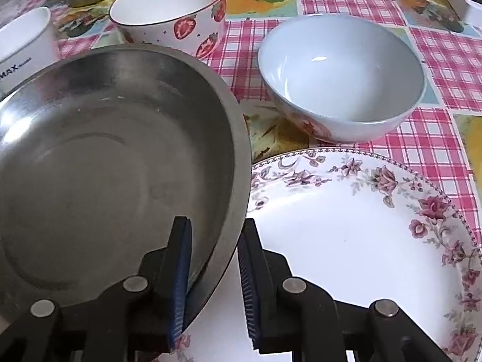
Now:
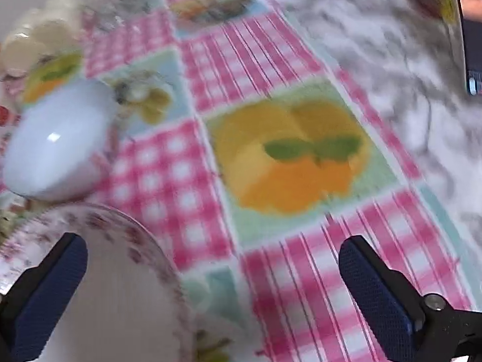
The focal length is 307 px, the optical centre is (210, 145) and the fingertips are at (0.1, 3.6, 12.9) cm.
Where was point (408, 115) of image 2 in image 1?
out of view
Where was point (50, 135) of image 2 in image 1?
[316, 57]
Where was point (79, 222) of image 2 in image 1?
[362, 174]
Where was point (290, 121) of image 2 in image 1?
out of view
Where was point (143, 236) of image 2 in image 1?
[447, 212]
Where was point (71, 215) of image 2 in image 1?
[352, 161]
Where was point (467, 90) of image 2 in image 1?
out of view
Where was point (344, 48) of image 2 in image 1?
out of view
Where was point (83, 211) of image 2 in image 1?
[370, 162]
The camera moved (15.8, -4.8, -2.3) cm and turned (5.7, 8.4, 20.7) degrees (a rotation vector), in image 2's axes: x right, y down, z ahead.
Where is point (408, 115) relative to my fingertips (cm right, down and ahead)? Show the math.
Match in image 1: out of view, so can't triangulate
Depth by eye ≈ 19.7 cm
Right of the camera ≈ 15.0 cm
Down from the camera ≈ -2.3 cm
From the fingertips = (right, down, depth) - fingertips = (15.0, -2.3, 19.7) - (0.1, 3.6, 12.9) = (14.9, -5.9, 6.8) cm
Is that point where the fingertips would close? no
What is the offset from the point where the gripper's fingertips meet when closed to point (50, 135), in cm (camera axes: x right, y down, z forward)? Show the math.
Match in image 1: (316, 57)
Lens distortion: too large to triangulate
Depth by eye ≈ 25.0 cm
Right of the camera ≈ -14.5 cm
Down from the camera ≈ -0.9 cm
From the fingertips = (right, down, depth) - fingertips = (-14.5, -0.9, 25.0) - (0.1, 3.6, 12.9) = (-14.6, -4.5, 12.1) cm
Is that point where the fingertips would close? no
